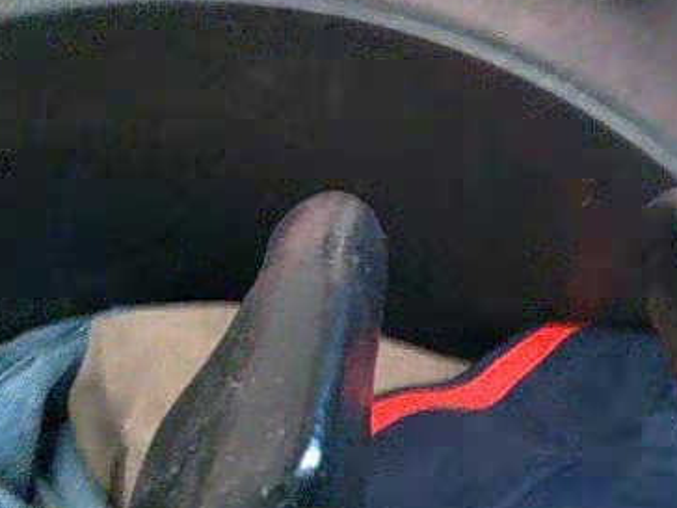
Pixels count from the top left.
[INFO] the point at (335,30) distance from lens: 20.2 centimeters.
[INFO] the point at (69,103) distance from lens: 19.1 centimeters.
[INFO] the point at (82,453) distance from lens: 21.3 centimeters.
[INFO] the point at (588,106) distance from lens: 21.3 centimeters.
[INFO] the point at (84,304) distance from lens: 24.7 centimeters.
